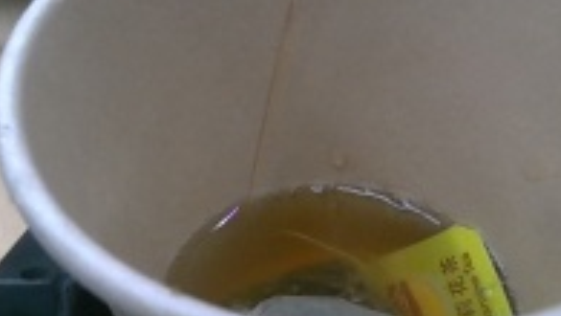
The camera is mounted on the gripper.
How far into the scene is point (349, 35), counting from the camera (inches)?
4.4
How far into the scene is the cup at (361, 84), counting from the camera (inches)?
4.6
How far into the scene is point (476, 142), counting from the camera (inches)?
4.2
How far into the scene is point (294, 165), counting from the camera (inches)?
4.8
